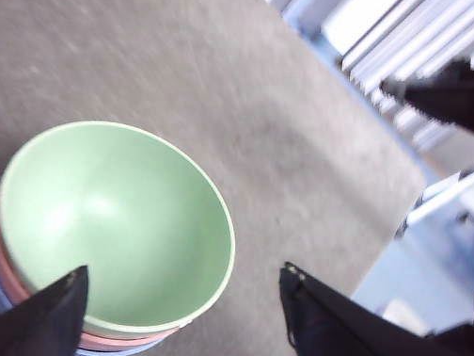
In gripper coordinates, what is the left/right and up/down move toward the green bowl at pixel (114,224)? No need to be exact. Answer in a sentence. Move the gripper 2 inches left and 3 inches down.
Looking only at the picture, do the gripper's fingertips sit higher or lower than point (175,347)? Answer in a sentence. The gripper's fingertips are higher in the picture.
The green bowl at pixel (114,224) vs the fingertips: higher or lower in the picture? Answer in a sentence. In the picture, the green bowl at pixel (114,224) appears higher than the fingertips.
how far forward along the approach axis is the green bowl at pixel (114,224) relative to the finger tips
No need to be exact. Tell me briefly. About 8 inches, forward only.
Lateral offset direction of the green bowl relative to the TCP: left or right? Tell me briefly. From what I can see, left.
